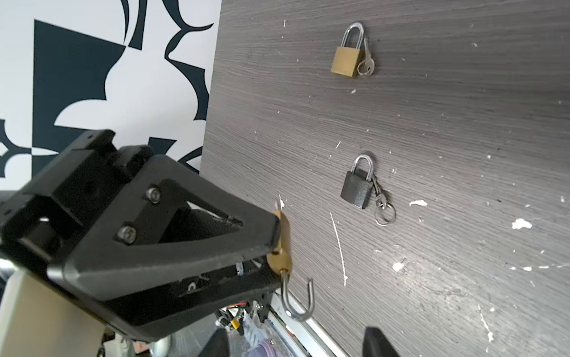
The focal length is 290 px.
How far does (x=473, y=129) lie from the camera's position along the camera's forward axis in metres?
0.218

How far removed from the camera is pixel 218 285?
0.455 feet

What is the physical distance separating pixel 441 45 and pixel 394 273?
0.648 feet

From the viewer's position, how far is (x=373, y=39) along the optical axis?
29.6cm

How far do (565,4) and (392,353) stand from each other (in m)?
0.237

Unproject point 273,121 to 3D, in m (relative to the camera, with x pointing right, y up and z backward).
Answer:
(-0.017, 0.081, -0.438)

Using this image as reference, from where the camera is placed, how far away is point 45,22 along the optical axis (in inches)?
20.20

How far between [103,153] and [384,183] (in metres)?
0.232

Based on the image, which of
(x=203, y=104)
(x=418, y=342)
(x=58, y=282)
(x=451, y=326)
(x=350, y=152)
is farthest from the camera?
(x=203, y=104)

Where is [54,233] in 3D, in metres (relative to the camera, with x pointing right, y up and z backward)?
(-0.097, -0.022, -0.126)

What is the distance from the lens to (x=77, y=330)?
139mm

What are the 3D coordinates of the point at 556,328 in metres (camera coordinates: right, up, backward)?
(0.177, -0.091, -0.176)

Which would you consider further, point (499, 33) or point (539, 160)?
point (499, 33)

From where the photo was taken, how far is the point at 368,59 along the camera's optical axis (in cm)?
29.7

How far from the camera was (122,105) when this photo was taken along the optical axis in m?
0.613

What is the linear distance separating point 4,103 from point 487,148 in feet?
2.329

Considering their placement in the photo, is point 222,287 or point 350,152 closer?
point 222,287

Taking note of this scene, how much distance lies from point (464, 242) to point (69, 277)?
25.1cm

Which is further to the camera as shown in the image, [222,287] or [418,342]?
[418,342]

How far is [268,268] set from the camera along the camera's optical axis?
0.138m

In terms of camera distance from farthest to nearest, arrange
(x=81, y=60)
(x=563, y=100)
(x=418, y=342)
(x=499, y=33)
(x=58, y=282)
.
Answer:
(x=81, y=60) > (x=418, y=342) > (x=499, y=33) > (x=563, y=100) > (x=58, y=282)

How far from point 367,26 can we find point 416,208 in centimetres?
18.7

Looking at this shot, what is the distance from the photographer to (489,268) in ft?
0.678
